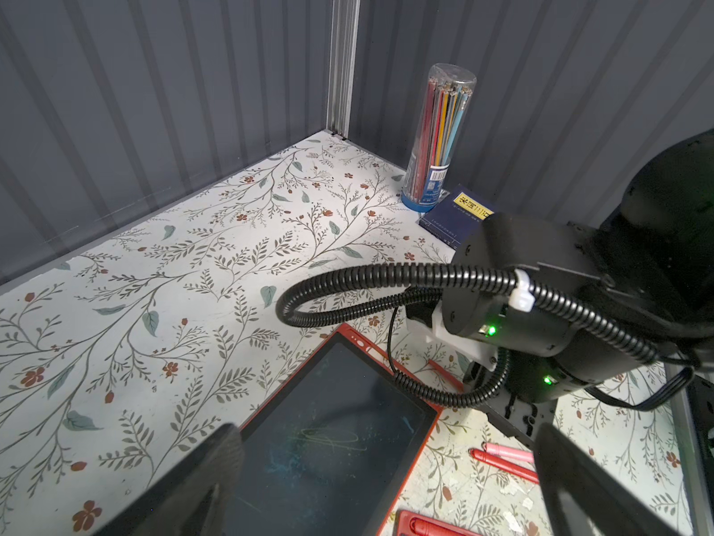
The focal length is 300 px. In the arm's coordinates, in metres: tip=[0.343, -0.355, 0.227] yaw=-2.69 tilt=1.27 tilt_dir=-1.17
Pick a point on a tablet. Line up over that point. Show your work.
Tablet: at (336, 436)
Spot straight below the gripper: (344, 531)
Gap right in the image ≈ -0.013 m
Gap up in the image ≈ 0.064 m
Image right, in the arm's axes = (cos(yaw), sin(yaw)) = (cos(-2.69), sin(-2.69)) = (-0.900, -0.436)
Image up, in the arm's axes = (-sin(yaw), cos(yaw)) = (0.436, -0.900)
Move = gap right × image right + gap up × image up = -0.013 × (-0.900, -0.436) + 0.064 × (0.436, -0.900) = (0.040, -0.052) m
New position = tip + move = (0.343, -0.355) + (0.040, -0.052) = (0.383, -0.407) m
Length of the move = √(0.040² + (-0.052)²) = 0.066 m
Lined up before moving (within 0.02 m)? 0.066 ≥ 0.02, so no
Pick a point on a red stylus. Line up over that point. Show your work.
Red stylus: at (479, 454)
Spot straight below the gripper: (344, 531)
Gap right in the image ≈ 0.128 m
Gap up in the image ≈ 0.057 m
Image right, in the arm's axes = (cos(yaw), sin(yaw)) = (cos(-2.69), sin(-2.69)) = (-0.900, -0.436)
Image up, in the arm's axes = (-sin(yaw), cos(yaw)) = (0.436, -0.900)
Move = gap right × image right + gap up × image up = 0.128 × (-0.900, -0.436) + 0.057 × (0.436, -0.900) = (-0.090, -0.107) m
New position = tip + move = (0.343, -0.355) + (-0.090, -0.107) = (0.253, -0.462) m
Length of the move = √((-0.090)² + (-0.107)²) = 0.140 m
Lined up before moving (within 0.02 m)? 0.140 ≥ 0.02, so no
